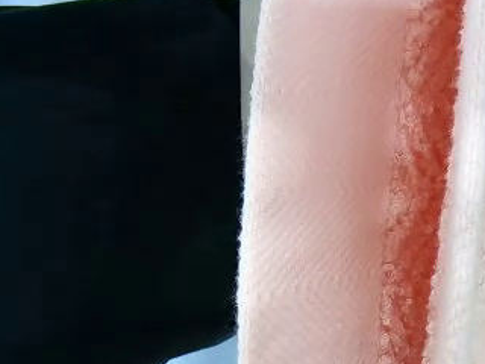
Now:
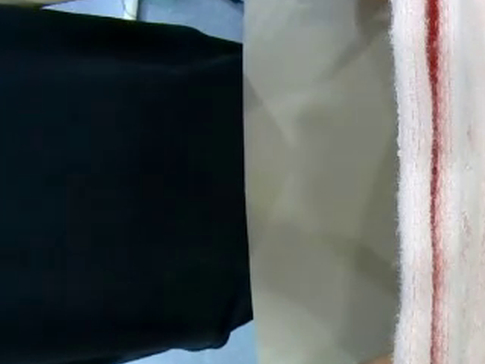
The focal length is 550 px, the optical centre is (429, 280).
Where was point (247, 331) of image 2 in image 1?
hidden
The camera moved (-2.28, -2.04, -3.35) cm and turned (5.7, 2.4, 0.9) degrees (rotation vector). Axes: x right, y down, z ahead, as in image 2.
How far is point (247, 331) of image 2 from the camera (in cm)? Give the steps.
In image 1: hidden, so can't triangulate
Depth ~ 168.0 cm
